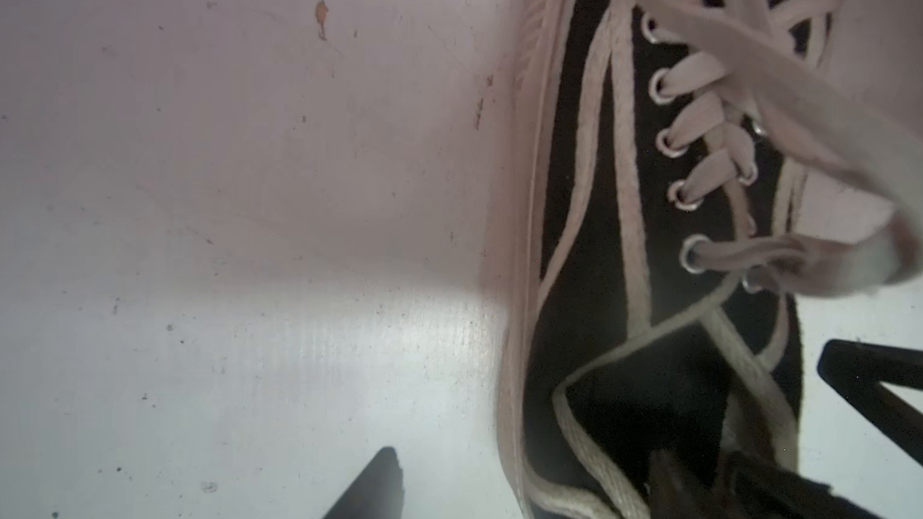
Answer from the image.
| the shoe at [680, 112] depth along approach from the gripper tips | 5.2 centimeters |
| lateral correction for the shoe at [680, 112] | right |
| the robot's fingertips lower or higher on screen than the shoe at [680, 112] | lower |
